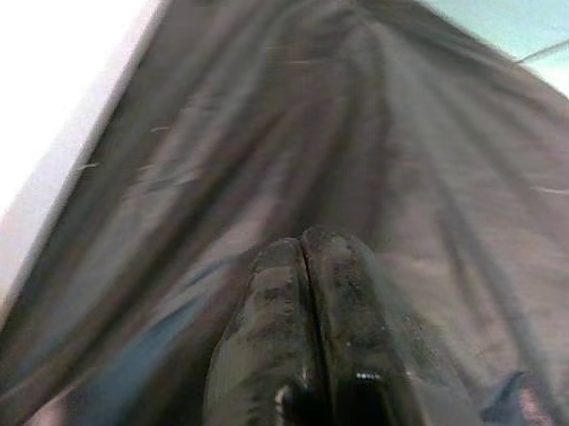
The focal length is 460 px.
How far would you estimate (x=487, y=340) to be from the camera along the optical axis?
0.473ft

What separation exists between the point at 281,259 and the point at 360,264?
0.046ft

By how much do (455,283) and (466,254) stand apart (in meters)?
0.012

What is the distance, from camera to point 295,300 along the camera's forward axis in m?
0.070

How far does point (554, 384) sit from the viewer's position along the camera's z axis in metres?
0.137

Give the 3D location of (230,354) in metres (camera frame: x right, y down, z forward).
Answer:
(-0.007, 0.020, 0.064)

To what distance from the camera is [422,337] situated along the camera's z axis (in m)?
0.065

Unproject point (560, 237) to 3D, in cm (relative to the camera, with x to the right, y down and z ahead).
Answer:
(10.9, 0.9, 18.4)

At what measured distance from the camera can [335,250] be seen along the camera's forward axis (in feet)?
0.262

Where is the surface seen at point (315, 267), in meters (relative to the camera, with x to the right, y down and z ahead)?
(0.005, 0.009, 0.077)

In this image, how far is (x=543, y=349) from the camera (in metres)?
0.143

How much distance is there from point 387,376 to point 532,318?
0.113 m

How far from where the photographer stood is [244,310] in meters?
0.071

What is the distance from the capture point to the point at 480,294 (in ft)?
0.504

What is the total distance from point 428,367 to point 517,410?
91mm

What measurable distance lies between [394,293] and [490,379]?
3.35 inches

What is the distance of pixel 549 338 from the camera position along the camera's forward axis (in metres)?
0.146
